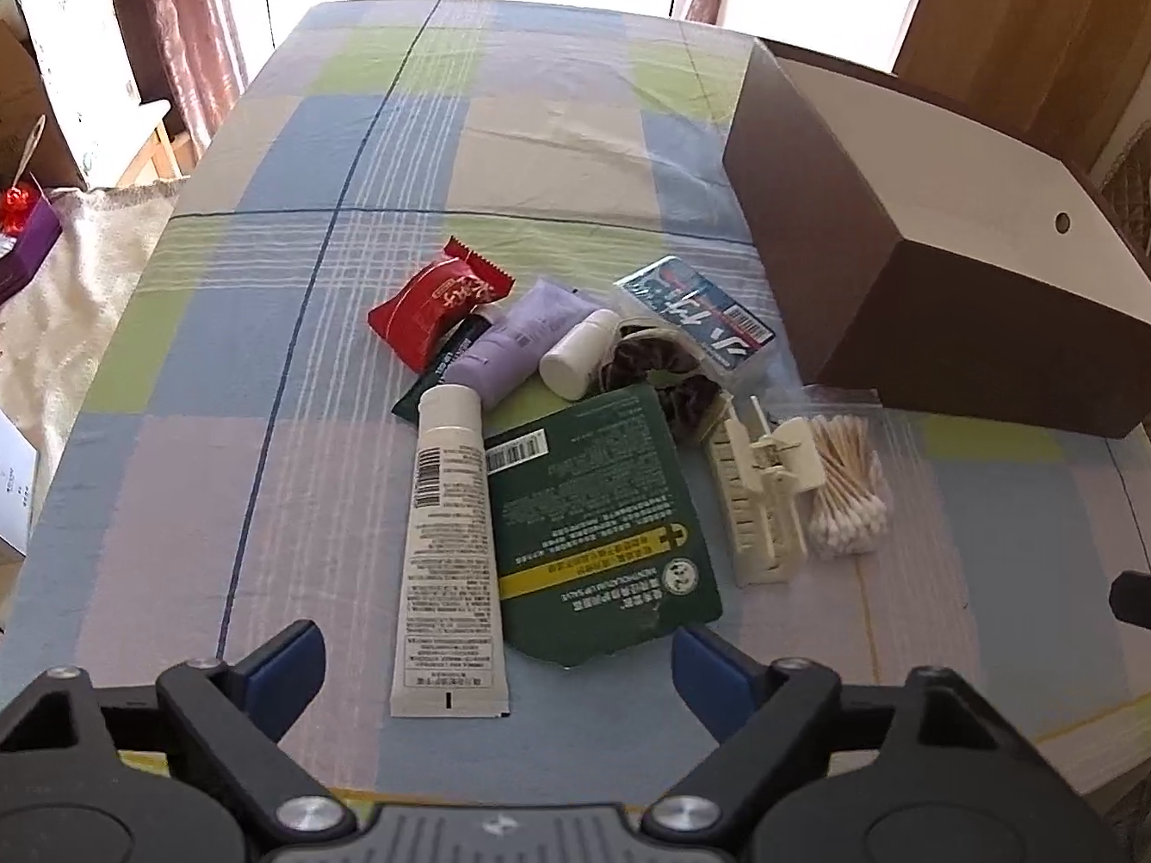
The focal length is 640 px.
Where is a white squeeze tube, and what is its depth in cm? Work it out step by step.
Location: (449, 557)
Edge pixels: (449, 385), (449, 718)
Span in pixels = 718 - 385 = 333 px
Actual span ≈ 14.3 cm
Depth = focal length * actual span / span in pixels = 640 * 14.3 / 333 = 27.5 cm
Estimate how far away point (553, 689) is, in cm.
24.8
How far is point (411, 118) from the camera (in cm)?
46.0
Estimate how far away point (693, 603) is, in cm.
23.8
